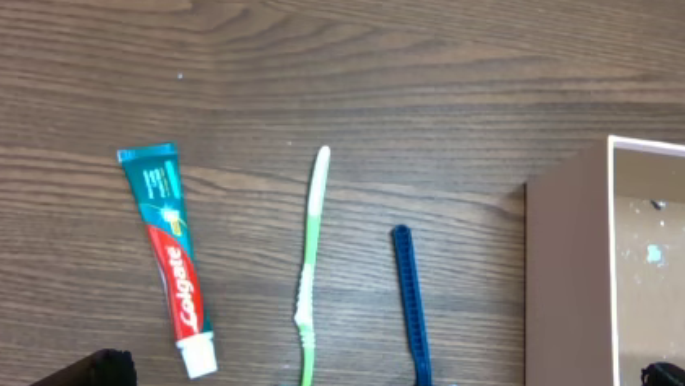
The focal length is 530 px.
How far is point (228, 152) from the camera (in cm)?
34.7
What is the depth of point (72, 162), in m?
0.33
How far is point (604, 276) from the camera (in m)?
0.27
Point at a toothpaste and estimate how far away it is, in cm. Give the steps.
Pixel: (148, 162)
Opposite edges: (145, 147), (215, 371)
Apparent size = √((215 − 145)² + (371 − 147)²) = 235 px
Physical size ≈ 14.3 cm
Distance from the camera = focal length × physical size / apparent size = 530 × 14.3 / 235 = 32.3 cm
